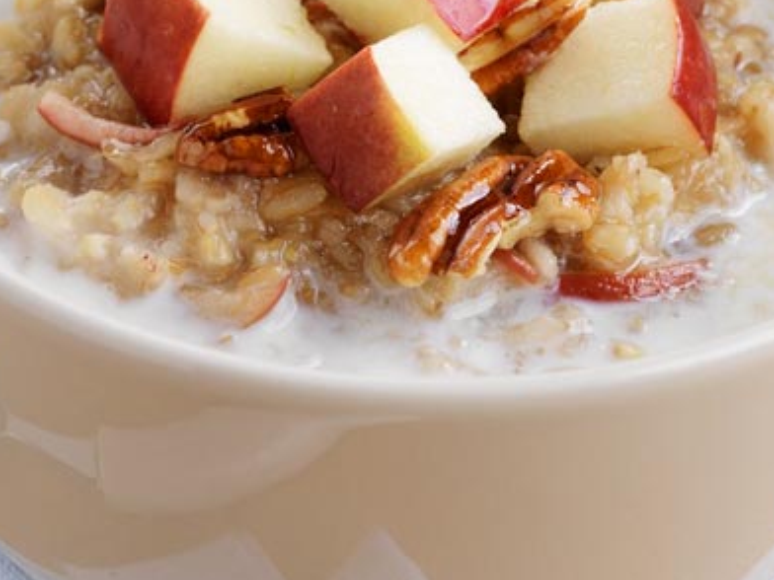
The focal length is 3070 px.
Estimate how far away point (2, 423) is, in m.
0.353
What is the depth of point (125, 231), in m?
0.370
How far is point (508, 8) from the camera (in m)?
0.384
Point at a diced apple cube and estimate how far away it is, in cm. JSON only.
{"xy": [202, 28], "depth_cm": 37.4}
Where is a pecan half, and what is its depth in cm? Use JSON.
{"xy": [490, 216], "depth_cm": 36.0}
